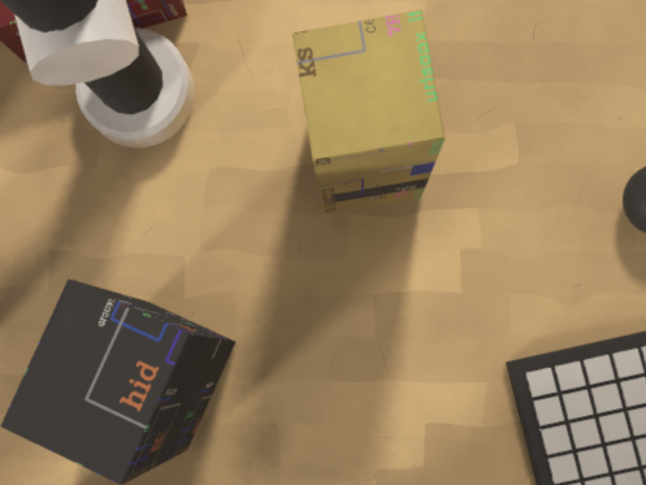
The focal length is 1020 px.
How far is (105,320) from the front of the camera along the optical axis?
19.85 inches

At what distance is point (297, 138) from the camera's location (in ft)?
2.35

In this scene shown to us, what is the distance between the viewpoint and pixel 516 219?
0.70 m

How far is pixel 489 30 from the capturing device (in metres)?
0.72

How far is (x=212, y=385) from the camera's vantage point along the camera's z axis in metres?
0.68

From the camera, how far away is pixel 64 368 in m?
0.50

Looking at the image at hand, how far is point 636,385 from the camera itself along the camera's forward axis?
2.206ft

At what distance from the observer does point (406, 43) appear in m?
0.52

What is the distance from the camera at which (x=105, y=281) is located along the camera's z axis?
70.8cm
